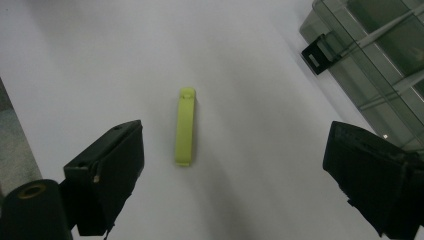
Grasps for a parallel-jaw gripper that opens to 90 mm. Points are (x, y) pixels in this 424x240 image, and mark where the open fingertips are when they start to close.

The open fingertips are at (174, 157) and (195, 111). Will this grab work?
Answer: No

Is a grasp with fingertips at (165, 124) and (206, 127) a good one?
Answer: Yes

